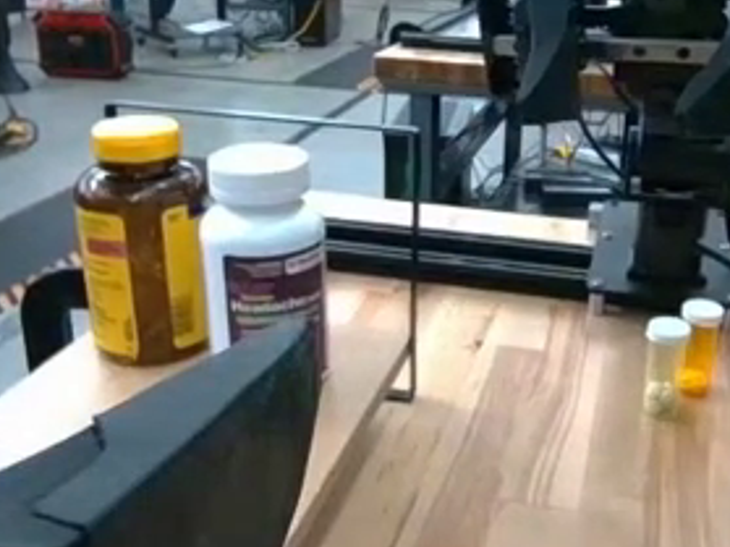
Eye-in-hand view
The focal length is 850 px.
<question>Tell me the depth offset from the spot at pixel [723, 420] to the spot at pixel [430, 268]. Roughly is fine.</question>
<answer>It's 20 cm farther away.</answer>
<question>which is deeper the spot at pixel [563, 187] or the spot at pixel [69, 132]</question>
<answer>It's the spot at pixel [69, 132].</answer>
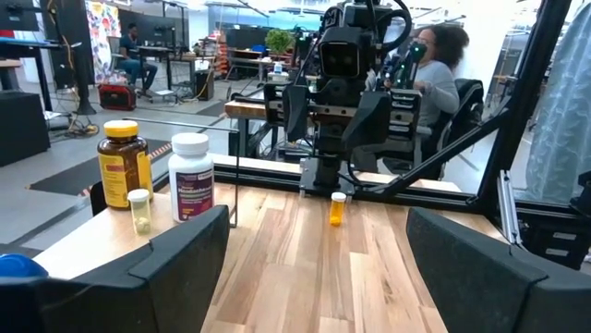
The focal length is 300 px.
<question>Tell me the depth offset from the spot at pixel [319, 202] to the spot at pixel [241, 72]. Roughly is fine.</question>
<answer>It's 428 cm farther away.</answer>
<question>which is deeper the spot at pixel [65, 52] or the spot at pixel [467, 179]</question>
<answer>It's the spot at pixel [65, 52].</answer>
